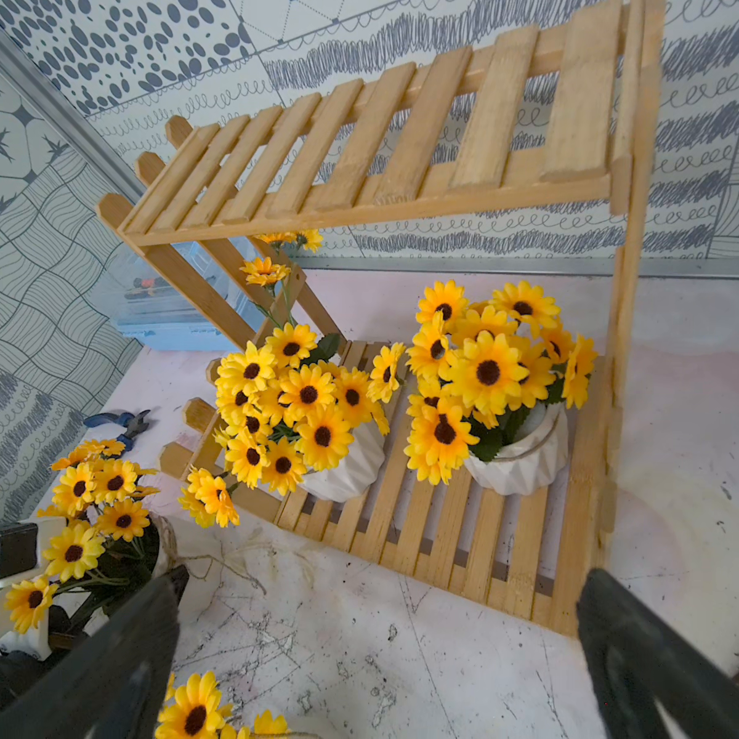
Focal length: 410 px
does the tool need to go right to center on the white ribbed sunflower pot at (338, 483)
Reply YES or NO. NO
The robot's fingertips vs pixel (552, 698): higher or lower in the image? higher
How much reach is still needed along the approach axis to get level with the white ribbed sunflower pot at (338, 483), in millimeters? 218 mm
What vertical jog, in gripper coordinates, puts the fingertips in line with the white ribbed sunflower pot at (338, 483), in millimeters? down: 164 mm
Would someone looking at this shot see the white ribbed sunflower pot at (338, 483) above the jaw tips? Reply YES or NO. YES
